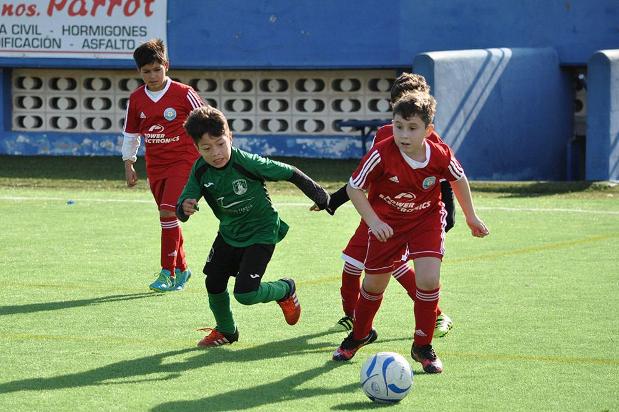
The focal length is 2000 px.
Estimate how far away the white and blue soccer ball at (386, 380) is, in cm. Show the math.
Edge pixels: (359, 377), (413, 377)
True span: about 25.1 cm
Span in the image = 413 - 359 = 54 px
Distance from the camera = focal length * true span / span in the image = 2000 * 25.1 / 54 = 929.6 cm
